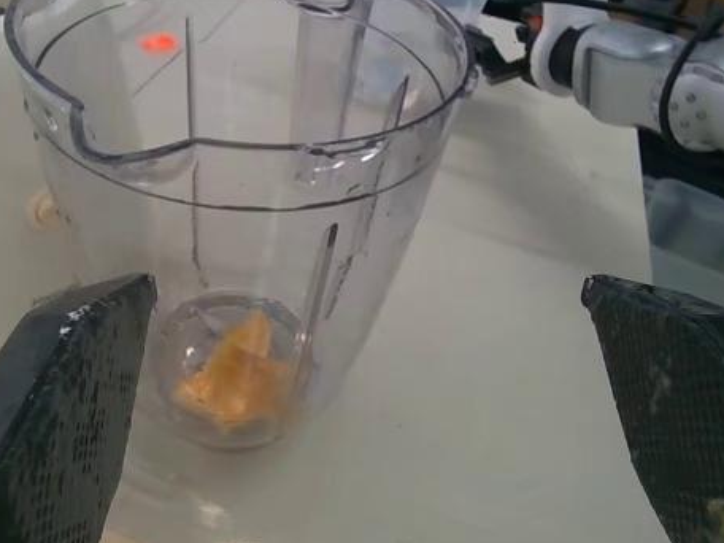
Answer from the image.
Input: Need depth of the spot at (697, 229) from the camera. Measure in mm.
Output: 1209 millimeters
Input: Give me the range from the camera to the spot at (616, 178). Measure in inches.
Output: 19.4 inches
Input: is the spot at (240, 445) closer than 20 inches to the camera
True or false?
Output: true
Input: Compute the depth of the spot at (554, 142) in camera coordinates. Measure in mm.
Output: 513 millimeters
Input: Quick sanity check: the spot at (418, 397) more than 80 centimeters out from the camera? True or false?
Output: false
